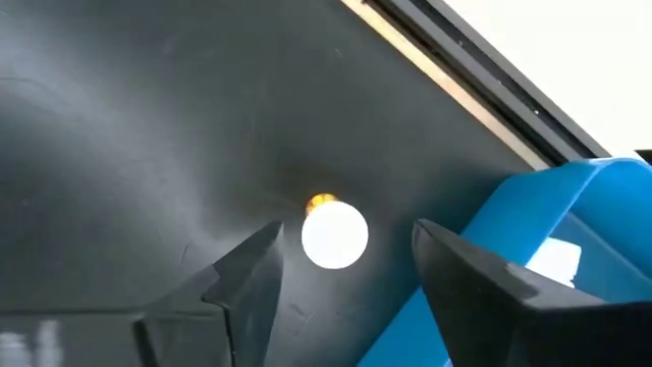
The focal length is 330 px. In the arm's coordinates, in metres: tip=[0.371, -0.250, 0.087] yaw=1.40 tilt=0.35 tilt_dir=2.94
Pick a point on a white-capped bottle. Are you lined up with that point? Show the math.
White-capped bottle: pixel (334, 234)
Where the gripper would land: (349, 224)
Gap right in the image ≈ -0.006 m
Gap up in the image ≈ -0.005 m
Image right, in the arm's axes = (cos(yaw), sin(yaw)) = (cos(1.40), sin(1.40)) = (0.170, 0.985)
Image up, in the arm's axes = (-sin(yaw), cos(yaw)) = (-0.985, 0.170)
Move = gap right × image right + gap up × image up = -0.006 × (0.170, 0.985) + (-0.005) × (-0.985, 0.170) = (0.004, -0.007) m
Goal = tip + move = (0.371, -0.250) + (0.004, -0.007) = (0.375, -0.257) m
Length of the move = √(0.004² + (-0.007)²) = 0.008 m
Lined up (within 0.02 m)? 0.008 < 0.02, so yes
